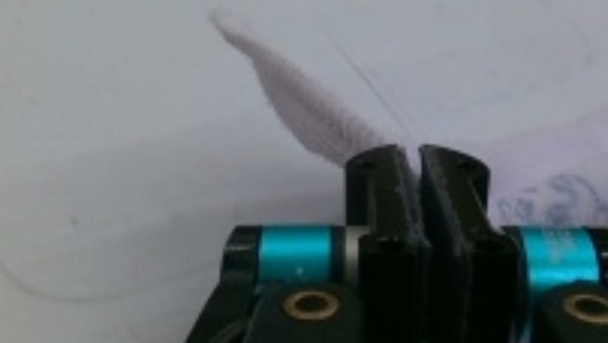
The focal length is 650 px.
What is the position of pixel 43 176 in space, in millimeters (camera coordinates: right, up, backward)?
(-77, -1, -200)

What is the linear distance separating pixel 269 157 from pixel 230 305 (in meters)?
0.143

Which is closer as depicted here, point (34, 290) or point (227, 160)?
point (34, 290)

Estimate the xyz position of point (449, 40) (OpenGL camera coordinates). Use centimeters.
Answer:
(6.6, 5.9, -29.2)

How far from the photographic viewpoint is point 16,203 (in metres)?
0.192

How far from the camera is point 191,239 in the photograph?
0.194 m

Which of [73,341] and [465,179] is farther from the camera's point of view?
[73,341]

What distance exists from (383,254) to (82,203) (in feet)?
0.445

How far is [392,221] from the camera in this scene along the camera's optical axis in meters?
0.089

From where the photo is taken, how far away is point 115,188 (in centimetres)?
20.2

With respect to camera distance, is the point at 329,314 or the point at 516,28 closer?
the point at 329,314

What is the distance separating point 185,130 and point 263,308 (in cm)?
15.8

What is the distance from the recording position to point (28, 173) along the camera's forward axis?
7.86 inches

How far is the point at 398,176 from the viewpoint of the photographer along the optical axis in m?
0.104

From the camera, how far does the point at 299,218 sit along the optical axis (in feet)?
0.678

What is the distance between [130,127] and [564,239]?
0.164 metres

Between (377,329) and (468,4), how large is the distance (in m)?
0.265

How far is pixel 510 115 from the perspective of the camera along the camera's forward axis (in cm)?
26.4

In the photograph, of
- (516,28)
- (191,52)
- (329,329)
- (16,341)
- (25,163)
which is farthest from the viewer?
(516,28)

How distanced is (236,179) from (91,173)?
4.4 centimetres

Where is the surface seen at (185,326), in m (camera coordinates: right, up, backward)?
(-0.031, -0.041, -0.175)

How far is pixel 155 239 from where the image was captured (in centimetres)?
19.2

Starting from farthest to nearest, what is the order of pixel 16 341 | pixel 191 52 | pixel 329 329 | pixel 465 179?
pixel 191 52 > pixel 16 341 > pixel 465 179 > pixel 329 329
